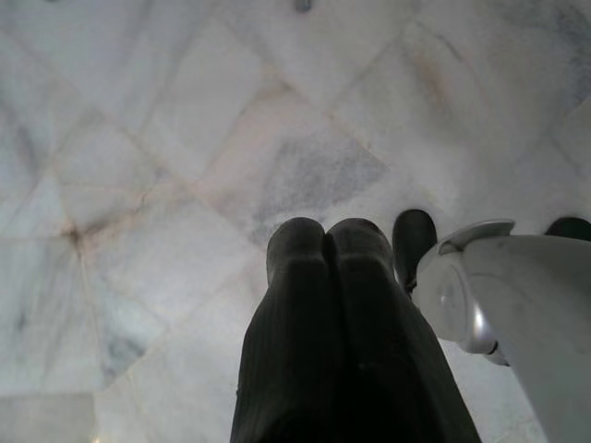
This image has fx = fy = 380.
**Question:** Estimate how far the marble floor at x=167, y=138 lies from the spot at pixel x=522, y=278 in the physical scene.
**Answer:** Roughly 0.60 m.

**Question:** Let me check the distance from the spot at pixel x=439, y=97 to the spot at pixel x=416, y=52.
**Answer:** Roughly 0.08 m.

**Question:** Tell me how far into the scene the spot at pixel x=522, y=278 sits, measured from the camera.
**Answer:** Roughly 0.20 m.

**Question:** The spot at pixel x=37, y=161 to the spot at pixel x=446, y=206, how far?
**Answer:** Roughly 0.73 m.

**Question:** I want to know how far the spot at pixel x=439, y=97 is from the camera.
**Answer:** Roughly 0.60 m.

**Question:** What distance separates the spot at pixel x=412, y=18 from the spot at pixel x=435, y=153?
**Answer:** Roughly 0.22 m.

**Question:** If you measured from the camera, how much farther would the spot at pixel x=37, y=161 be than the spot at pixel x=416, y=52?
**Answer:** Roughly 0.09 m.

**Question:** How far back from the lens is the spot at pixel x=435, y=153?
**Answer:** Roughly 0.60 m.

